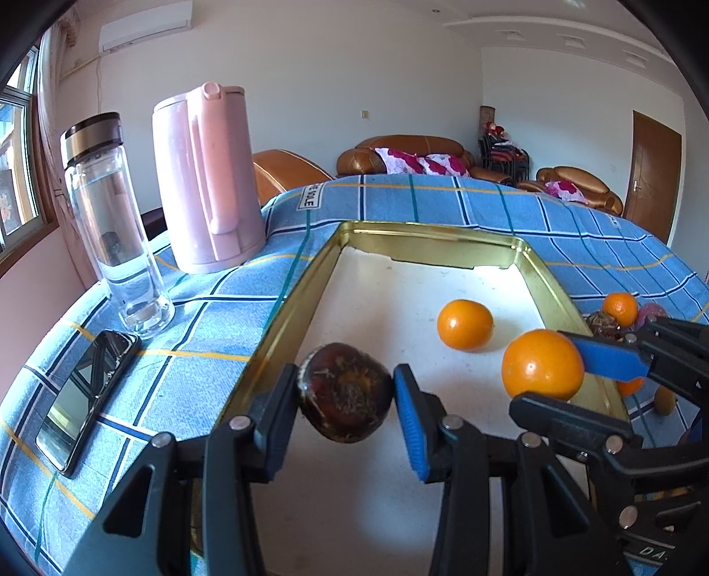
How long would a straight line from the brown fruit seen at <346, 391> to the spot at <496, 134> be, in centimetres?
It's about 440.3 centimetres.
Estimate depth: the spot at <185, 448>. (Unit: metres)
Looks like 0.065 metres.
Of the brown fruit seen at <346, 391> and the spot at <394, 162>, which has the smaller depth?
The brown fruit seen at <346, 391>, by the look of it.
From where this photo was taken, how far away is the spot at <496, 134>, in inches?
About 116.6 inches.
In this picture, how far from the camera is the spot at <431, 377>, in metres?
Roughly 0.163 metres.
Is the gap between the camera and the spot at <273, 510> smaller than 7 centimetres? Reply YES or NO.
NO
